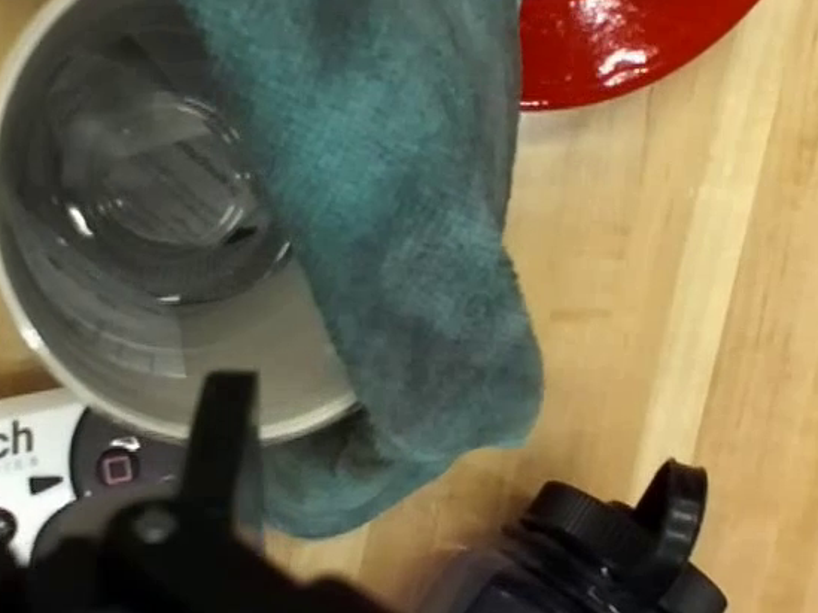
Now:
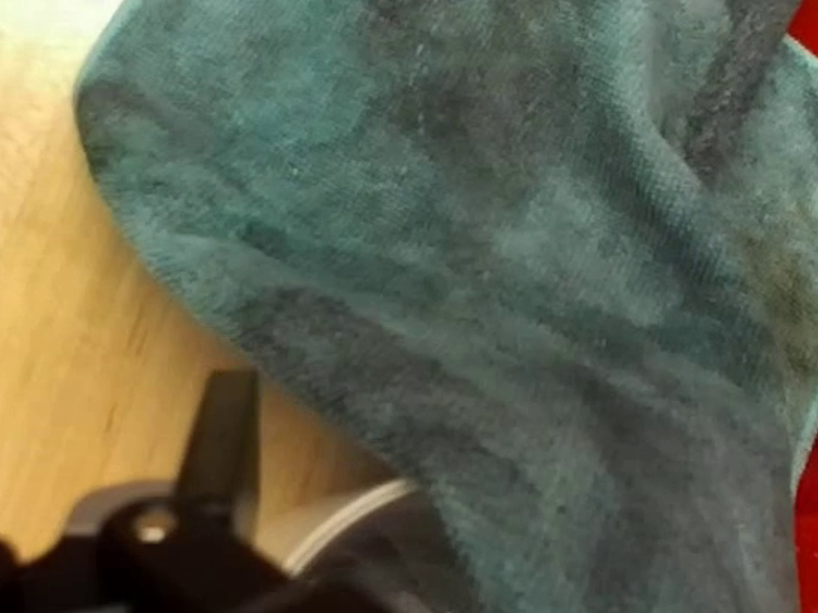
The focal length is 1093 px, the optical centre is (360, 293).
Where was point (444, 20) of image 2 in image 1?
out of view
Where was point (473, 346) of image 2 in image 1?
out of view
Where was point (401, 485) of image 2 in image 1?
out of view
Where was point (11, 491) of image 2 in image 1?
out of view
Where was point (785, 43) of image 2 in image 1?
out of view
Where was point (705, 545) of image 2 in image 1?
out of view
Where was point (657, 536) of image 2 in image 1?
out of view
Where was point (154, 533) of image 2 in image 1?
on the gripper
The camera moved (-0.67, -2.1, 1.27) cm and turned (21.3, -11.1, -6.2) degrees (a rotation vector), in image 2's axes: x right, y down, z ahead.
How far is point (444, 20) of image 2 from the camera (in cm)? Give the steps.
Same point in image 1: out of view, so can't triangulate
Depth by eye ≈ 31.5 cm
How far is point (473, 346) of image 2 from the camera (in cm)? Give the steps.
Same point in image 1: out of view, so can't triangulate
Depth by eye ≈ 25.2 cm
